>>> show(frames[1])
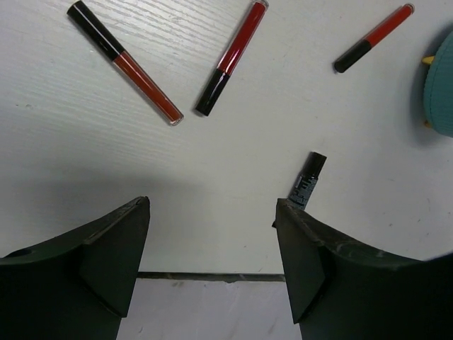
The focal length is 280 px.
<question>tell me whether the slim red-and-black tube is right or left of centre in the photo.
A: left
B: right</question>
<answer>B</answer>
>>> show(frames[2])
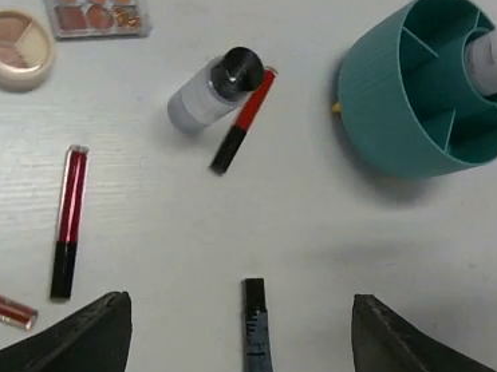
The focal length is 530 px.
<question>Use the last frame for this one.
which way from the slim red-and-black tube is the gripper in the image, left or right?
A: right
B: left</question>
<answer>A</answer>
